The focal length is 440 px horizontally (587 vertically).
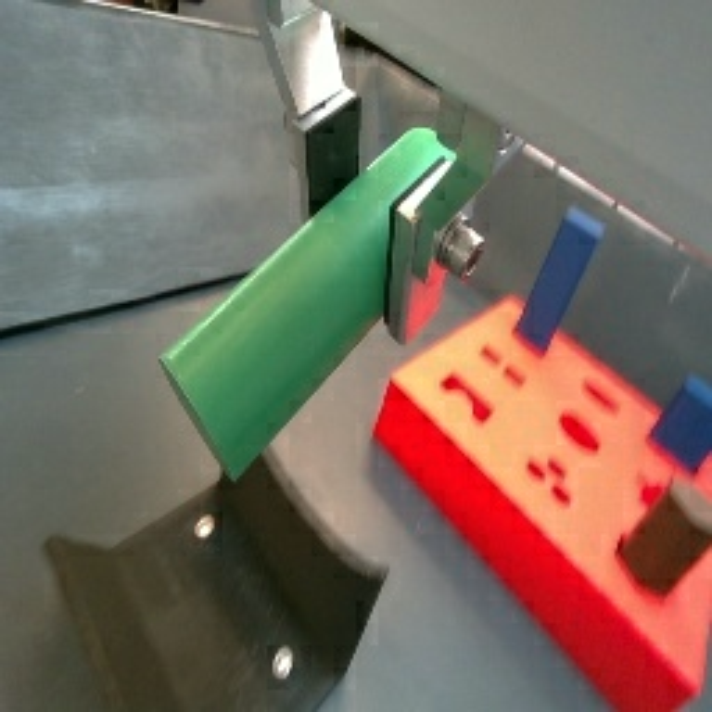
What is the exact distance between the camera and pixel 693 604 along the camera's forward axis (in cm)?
27.4

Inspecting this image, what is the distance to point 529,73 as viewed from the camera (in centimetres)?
6.1

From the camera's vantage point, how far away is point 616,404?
1.337ft

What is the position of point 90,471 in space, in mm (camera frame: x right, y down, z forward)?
(-163, 55, 272)

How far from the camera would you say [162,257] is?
39.7cm

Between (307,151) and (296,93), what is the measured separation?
0.012m

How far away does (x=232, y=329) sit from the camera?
10.6 cm

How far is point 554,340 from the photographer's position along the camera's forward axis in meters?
0.455

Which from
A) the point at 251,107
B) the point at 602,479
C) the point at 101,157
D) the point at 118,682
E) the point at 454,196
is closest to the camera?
the point at 454,196

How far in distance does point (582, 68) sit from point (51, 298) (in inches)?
15.04

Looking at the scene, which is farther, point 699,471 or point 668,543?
point 699,471

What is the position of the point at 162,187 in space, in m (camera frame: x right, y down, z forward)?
(-0.174, -0.119, 0.406)

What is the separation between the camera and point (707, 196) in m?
0.051

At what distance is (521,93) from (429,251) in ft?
0.164

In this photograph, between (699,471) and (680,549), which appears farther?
(699,471)

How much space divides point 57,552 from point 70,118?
0.289 meters

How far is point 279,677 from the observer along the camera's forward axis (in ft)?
0.720

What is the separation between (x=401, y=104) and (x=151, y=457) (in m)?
0.521

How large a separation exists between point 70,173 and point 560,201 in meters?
0.513

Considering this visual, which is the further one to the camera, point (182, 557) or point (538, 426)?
point (538, 426)

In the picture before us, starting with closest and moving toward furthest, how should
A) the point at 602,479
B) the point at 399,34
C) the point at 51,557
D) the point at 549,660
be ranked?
1. the point at 399,34
2. the point at 51,557
3. the point at 549,660
4. the point at 602,479

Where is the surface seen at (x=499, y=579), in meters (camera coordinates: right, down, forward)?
(0.108, 0.120, 0.307)

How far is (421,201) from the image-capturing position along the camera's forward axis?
0.111 m
